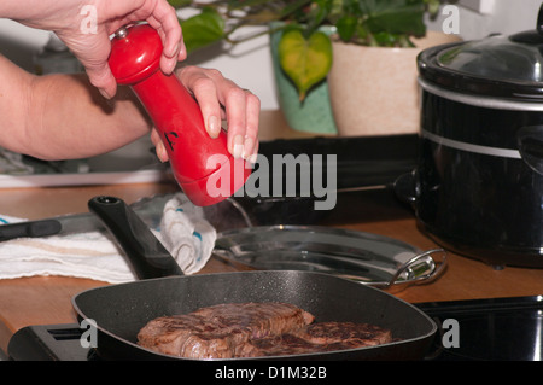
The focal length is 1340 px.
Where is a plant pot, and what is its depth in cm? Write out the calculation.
Pixel: (378, 87)
Edges: (336, 122), (445, 34)
Size in the image = √((445 − 336)² + (122 − 34)²) = 140 px
Actual size ≈ 16.9 cm
Depth = focal length × actual size ÷ size in the image = 1340 × 16.9 ÷ 140 = 161.8 cm
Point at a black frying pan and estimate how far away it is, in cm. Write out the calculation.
Pixel: (232, 287)
Edges: (80, 295), (435, 324)
Size in the image = √((435 − 80)² + (324 − 295)²) = 356 px
Actual size ≈ 29.7 cm
Depth = focal length × actual size ÷ size in the image = 1340 × 29.7 ÷ 356 = 111.8 cm
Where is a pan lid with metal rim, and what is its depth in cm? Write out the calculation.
Pixel: (330, 252)
Edges: (216, 240), (443, 267)
Size in the image = √((443 − 216)² + (267 − 240)²) = 229 px
Actual size ≈ 22.0 cm
Depth = focal length × actual size ÷ size in the image = 1340 × 22.0 ÷ 229 = 128.7 cm
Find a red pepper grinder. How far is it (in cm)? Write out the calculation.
Pixel: (176, 118)
Edges: (121, 29), (225, 198)
Size in the image = √((225 − 121)² + (198 − 29)²) = 198 px
Actual size ≈ 15.5 cm
Depth = focal length × actual size ÷ size in the image = 1340 × 15.5 ÷ 198 = 104.9 cm
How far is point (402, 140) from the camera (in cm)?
148.3
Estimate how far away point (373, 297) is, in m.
1.105
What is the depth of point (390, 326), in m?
1.083
